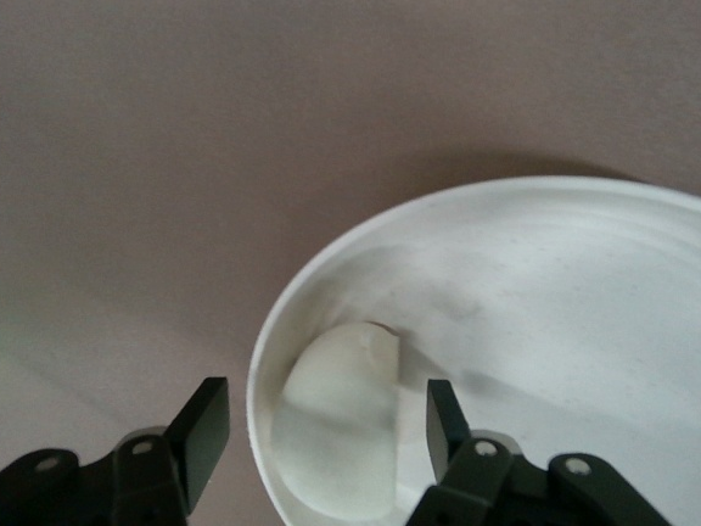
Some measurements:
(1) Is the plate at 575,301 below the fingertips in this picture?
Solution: no
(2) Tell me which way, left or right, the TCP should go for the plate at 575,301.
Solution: right
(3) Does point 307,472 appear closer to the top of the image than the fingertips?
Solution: no
